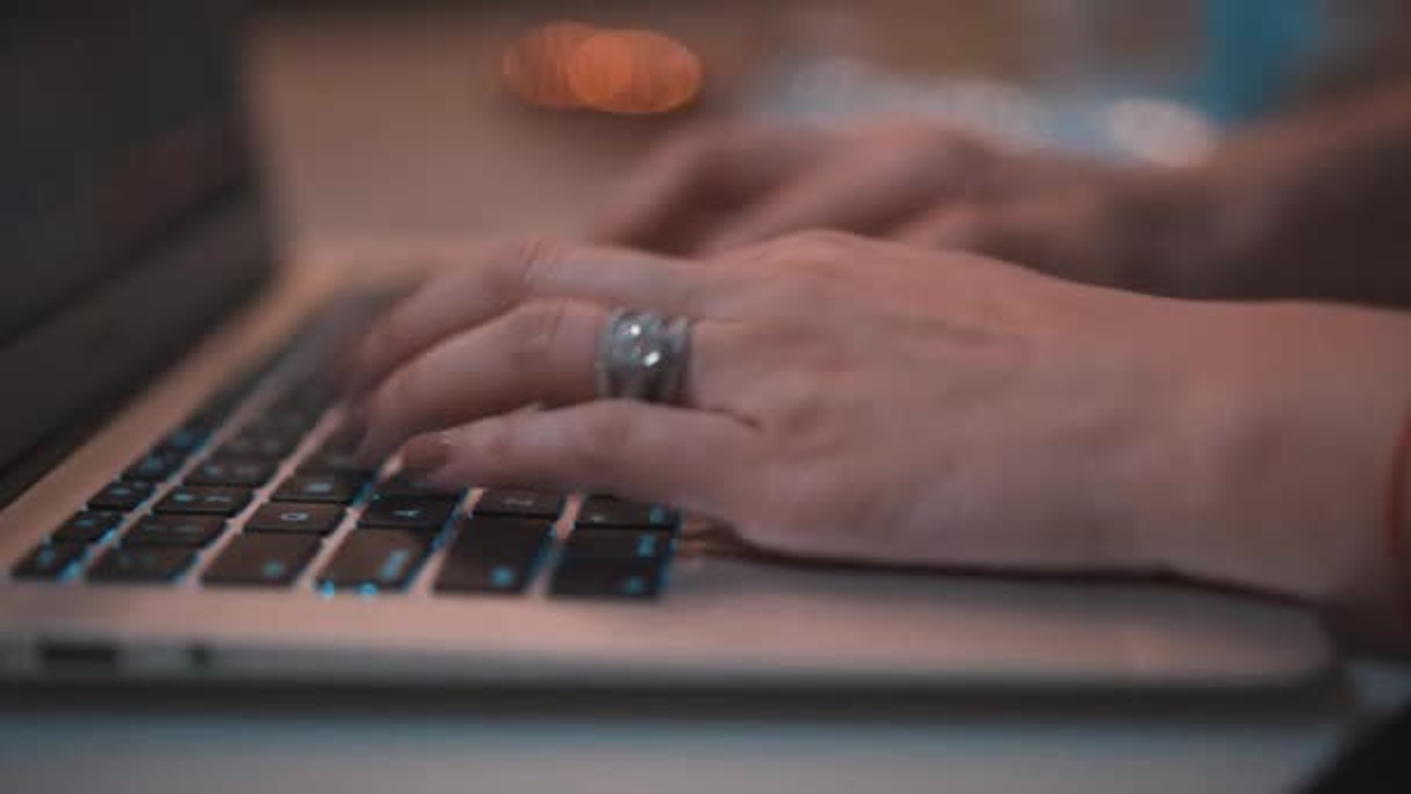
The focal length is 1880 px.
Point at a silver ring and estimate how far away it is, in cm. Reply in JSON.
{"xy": [644, 356], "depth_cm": 31.5}
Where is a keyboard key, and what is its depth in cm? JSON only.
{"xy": [263, 560], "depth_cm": 29.6}
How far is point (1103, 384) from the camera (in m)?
0.297
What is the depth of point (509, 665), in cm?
27.8
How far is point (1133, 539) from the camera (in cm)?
28.7
